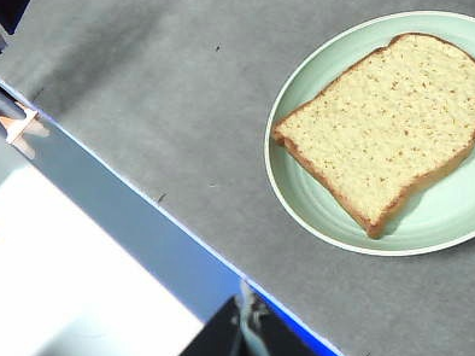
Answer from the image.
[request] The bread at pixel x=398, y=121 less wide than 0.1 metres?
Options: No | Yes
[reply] No
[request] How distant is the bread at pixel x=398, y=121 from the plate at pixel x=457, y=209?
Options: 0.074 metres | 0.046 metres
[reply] 0.074 metres
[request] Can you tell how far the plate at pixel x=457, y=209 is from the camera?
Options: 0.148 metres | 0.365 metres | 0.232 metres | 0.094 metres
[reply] 0.365 metres
